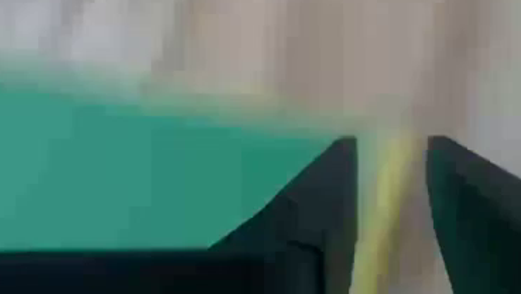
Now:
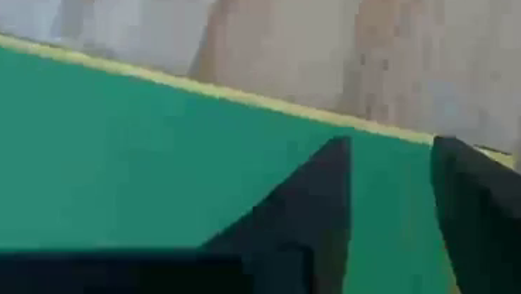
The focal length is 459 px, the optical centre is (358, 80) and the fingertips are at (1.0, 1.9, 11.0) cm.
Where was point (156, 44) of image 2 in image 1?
[126, 55]
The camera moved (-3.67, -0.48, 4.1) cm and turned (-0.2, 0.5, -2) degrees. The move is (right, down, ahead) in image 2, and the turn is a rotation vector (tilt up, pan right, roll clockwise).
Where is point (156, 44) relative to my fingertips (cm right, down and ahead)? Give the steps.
Same point in image 1: (126, 55)
Lens distortion: small
Corrected for the turn = (126, 55) rotated by (0.2, -0.5, 2) degrees = (122, 45)
Disparity in x = 122 - 156 = -34 px
Pixels from centre = 122 - 358 = -236 px
Depth = (focal length * move right - pixels from centre * move ahead) / disparity = (459 * (-3.67) - (-236) * 4.1) / (-34) = (-1684.53 - (-967.6)) / (-34) = -716.93 / (-34) = 21.1 cm
Right of the camera = (x - centre x) * depth / focal length = (156 - 358) * 21.1 / 459 = -9.3 cm
Down from the camera = (y - centre y) * depth / focal length = (44 - 80) * 21.1 / 459 = -1.7 cm
From the fingertips = (right, down, depth) - fingertips = (-9.3, -1.7, 21.1) - (1.0, 1.9, 11.0) = (-10.3, -3.6, 10.1) cm
Would the fingertips close on that exact spot? no
